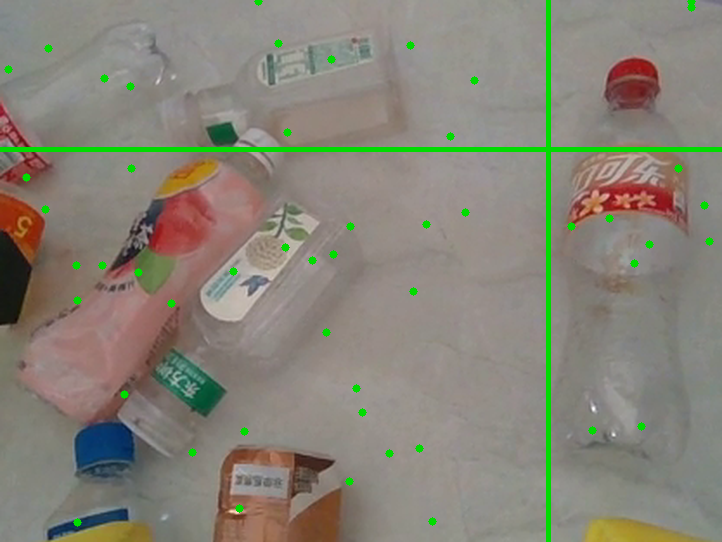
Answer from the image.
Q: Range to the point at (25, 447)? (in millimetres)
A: 404
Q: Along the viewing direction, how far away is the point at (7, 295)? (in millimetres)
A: 391
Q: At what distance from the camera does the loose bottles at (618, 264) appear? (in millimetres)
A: 349
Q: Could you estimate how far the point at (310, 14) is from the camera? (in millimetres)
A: 556
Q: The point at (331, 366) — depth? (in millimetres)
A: 398
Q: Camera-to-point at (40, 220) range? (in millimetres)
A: 428
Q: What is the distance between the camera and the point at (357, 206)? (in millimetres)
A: 452
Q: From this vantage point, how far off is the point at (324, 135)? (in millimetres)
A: 481
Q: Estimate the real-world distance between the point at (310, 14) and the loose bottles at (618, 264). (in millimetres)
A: 337
